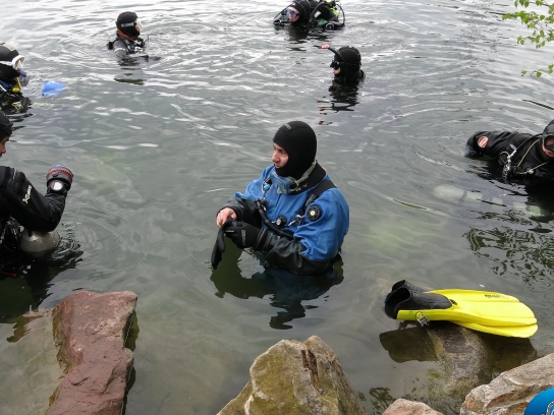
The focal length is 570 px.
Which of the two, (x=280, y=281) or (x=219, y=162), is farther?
(x=219, y=162)

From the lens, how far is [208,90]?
9.44 metres

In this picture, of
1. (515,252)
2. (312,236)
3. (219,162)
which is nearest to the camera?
(312,236)

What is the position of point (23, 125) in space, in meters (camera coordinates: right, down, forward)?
(-3.72, -1.20, 8.11)

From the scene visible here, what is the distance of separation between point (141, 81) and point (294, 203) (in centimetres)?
556

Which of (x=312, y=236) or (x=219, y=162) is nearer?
(x=312, y=236)

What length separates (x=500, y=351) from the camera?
16.1 feet

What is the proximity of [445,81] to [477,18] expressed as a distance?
179 inches

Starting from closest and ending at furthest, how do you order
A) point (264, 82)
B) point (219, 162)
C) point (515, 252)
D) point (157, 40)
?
point (515, 252)
point (219, 162)
point (264, 82)
point (157, 40)

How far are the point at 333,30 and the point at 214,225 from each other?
782 centimetres

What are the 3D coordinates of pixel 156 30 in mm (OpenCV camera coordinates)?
(-2664, -3929, 12344)

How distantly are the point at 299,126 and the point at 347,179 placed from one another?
266 centimetres

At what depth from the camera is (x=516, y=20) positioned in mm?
14039

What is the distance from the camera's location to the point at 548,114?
933 centimetres

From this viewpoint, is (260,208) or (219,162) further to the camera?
(219,162)

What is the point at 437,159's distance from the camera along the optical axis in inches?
310

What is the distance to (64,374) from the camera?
414 centimetres

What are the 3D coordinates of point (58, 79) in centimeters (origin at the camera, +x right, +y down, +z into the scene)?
(-378, -221, 958)

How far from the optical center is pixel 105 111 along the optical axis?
8.59 metres

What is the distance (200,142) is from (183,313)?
133 inches

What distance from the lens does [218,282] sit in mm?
5516

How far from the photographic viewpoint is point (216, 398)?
4.25 metres

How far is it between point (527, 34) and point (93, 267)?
36.7ft
